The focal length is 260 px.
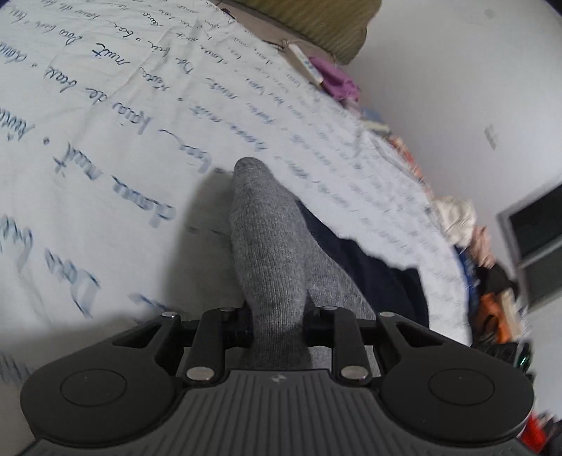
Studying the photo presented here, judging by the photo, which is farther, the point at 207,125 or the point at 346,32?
the point at 346,32

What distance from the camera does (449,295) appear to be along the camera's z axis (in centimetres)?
53.8

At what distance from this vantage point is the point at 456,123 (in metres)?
1.504

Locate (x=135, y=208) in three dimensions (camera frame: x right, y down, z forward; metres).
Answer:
(-0.087, -0.016, 0.145)

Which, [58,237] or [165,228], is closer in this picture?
[58,237]

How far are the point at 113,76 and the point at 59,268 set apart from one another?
6.84 inches

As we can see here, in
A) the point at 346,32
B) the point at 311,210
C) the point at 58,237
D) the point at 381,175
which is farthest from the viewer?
the point at 346,32

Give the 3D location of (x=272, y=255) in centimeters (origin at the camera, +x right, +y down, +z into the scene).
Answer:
(-0.2, 1.0, 13.3)

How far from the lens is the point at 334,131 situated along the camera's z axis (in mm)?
467

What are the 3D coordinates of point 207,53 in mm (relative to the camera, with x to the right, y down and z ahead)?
(-95, -246, 285)

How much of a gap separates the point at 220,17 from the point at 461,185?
200.9 centimetres

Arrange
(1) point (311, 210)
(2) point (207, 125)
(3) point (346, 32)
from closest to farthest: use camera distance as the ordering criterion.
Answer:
(2) point (207, 125) → (1) point (311, 210) → (3) point (346, 32)

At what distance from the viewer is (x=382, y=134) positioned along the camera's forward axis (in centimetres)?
120.4

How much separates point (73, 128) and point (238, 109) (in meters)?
0.189

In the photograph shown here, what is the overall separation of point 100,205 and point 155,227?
0.038 metres

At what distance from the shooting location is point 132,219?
141 millimetres

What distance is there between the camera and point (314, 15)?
3.220ft

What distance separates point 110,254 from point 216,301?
71mm

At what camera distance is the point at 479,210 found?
5.399ft

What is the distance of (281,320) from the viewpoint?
112 mm

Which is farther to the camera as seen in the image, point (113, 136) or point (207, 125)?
point (207, 125)

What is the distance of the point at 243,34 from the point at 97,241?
0.481 meters

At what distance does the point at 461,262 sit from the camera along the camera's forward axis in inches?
29.88
